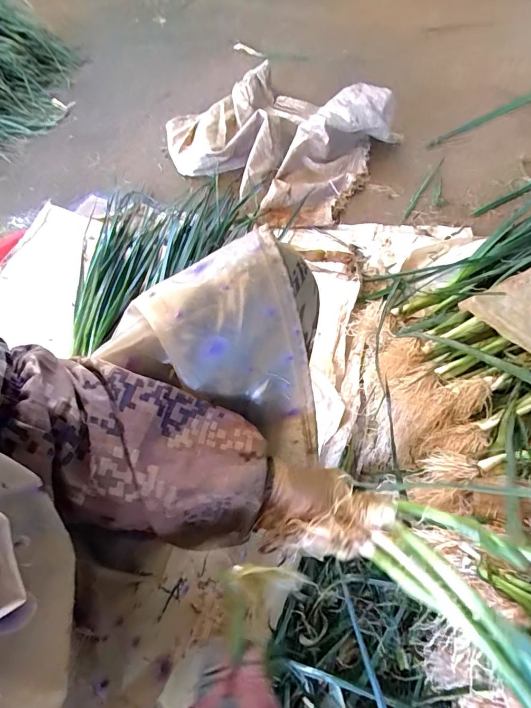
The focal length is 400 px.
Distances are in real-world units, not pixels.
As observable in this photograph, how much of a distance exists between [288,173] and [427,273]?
0.436 metres

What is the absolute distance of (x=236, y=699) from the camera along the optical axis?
244mm

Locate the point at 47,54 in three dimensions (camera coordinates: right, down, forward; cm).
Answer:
(-82.4, -113.3, 150.8)

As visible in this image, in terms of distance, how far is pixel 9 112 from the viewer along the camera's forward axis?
137.3 cm

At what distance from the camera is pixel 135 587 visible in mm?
351

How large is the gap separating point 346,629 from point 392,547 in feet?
0.888

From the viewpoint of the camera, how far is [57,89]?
144.7 cm

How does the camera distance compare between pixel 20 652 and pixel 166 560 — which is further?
pixel 166 560

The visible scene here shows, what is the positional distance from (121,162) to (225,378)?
1.126 metres

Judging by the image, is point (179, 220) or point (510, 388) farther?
point (179, 220)

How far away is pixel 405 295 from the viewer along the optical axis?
0.820 metres

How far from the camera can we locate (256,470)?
1.082 feet

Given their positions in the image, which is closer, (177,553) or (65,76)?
(177,553)

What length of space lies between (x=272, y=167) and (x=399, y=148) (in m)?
0.351

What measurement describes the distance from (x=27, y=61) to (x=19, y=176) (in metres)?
0.545

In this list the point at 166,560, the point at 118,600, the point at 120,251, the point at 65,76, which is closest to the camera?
the point at 118,600

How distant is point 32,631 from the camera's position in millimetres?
229

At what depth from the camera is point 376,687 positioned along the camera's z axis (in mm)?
448

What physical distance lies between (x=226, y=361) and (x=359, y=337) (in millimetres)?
455

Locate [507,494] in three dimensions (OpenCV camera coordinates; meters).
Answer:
(0.261, 0.151, 0.431)

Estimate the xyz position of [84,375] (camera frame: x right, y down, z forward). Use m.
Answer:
(-0.154, 0.019, 0.338)

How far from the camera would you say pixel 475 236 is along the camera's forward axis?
0.869 meters

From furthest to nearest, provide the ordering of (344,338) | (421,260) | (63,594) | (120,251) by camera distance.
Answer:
(120,251) > (421,260) > (344,338) > (63,594)
